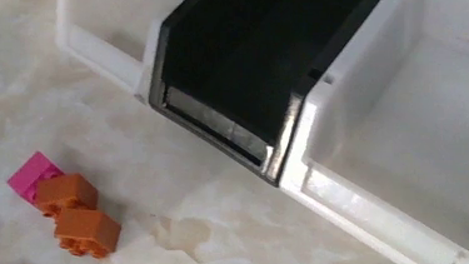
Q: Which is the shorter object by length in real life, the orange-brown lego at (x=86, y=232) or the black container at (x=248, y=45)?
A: The orange-brown lego
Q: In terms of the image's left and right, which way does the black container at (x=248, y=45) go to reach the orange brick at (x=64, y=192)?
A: Left
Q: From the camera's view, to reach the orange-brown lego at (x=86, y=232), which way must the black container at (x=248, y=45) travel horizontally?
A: Left
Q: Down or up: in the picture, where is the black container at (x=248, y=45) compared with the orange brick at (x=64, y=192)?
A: Up
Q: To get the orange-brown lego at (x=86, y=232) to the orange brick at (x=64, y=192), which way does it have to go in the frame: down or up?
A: Up
